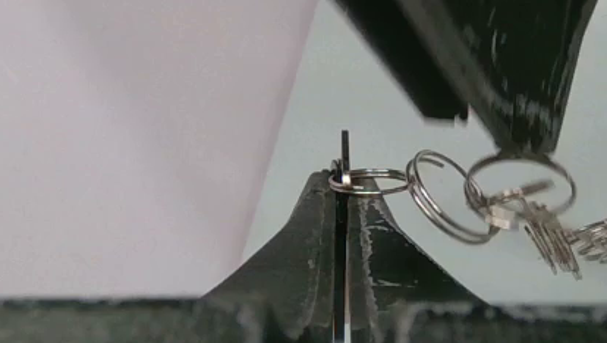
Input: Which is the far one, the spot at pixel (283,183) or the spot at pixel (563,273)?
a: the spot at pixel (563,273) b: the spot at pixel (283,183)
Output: b
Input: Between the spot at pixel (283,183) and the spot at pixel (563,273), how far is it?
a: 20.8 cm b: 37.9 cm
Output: b
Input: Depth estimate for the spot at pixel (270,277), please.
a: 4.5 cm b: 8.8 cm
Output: b
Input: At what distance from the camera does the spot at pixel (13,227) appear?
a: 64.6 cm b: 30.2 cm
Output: a
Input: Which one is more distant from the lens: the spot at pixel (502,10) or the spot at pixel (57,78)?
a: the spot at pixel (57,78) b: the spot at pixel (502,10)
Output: a
